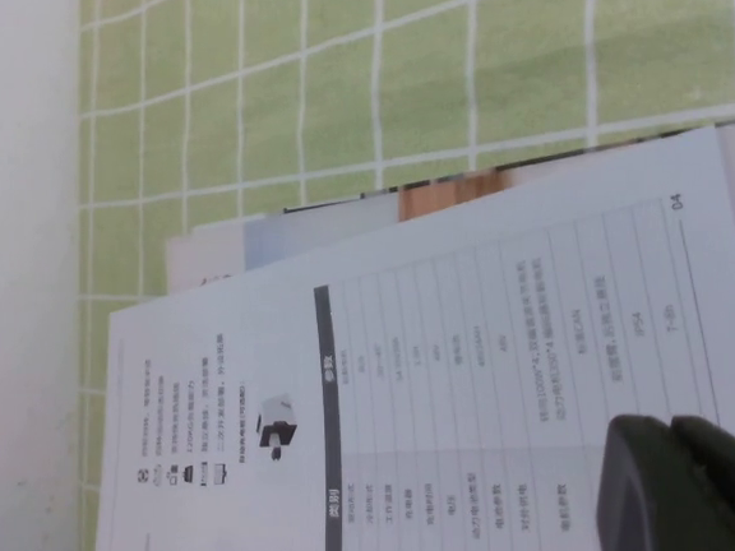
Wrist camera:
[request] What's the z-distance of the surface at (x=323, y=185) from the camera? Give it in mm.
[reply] About 330 mm.
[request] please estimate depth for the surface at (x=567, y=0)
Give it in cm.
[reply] It's about 25.4 cm away.
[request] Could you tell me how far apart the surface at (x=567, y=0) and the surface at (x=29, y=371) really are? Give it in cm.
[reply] It's about 30.5 cm.
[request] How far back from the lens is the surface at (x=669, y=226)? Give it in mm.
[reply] Approximately 215 mm.
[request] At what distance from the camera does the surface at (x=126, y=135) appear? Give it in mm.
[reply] Roughly 439 mm.
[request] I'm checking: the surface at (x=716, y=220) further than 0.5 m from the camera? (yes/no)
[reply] No.
